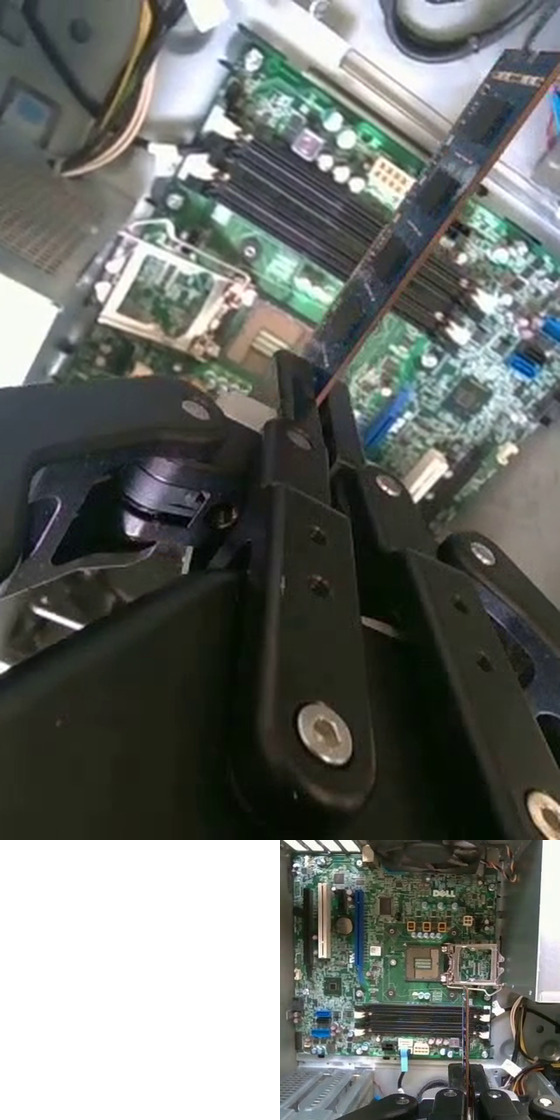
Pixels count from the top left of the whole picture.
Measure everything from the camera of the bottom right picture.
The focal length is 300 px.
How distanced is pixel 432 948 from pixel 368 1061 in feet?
0.552

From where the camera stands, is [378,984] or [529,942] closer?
[529,942]

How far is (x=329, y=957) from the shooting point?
0.368 m

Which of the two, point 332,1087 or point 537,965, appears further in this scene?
point 332,1087

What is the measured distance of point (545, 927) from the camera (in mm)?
212

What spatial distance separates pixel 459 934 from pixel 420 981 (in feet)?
0.240

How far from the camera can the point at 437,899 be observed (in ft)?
1.172

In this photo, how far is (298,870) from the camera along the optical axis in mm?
369

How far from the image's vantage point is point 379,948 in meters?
0.366

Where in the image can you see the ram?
(464, 1027)

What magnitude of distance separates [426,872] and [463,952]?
10.2cm

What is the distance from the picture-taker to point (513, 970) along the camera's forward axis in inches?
11.45

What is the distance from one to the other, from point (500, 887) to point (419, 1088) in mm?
275

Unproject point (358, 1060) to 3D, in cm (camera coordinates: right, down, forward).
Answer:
(-7.9, 10.4, 38.8)

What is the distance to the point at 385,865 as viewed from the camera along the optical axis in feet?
0.948

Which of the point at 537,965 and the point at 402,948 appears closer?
the point at 537,965

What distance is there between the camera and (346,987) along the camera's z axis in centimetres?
37.3

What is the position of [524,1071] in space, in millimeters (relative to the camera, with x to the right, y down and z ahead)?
(117, 102, 319)
